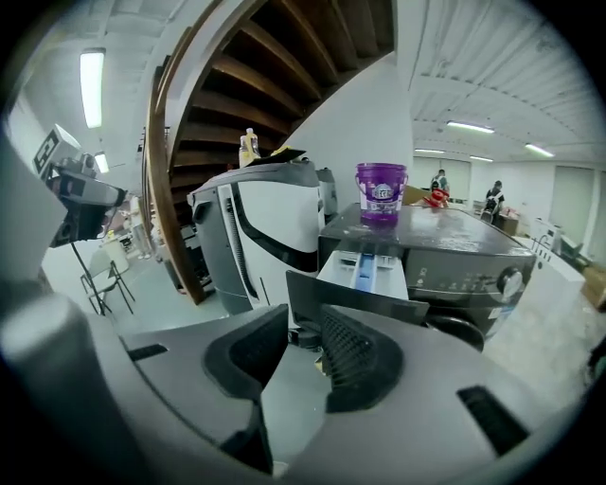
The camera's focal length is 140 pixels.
What's the camera depth reading for point (x=270, y=212) (cm)? -> 54.0 cm.
does point (x=386, y=130) exceed 300 cm in distance from the camera
Return a boolean. -> False
What is the distance between point (x=347, y=123) and point (x=200, y=217), measured point to point (cm)? -> 169.2 cm.
Give the depth of point (x=347, y=123) relative to the camera. Answer in cm. -> 130.5 cm.
Can you tell how far point (x=336, y=334) is from the camera (cm)? -> 9.5 cm.
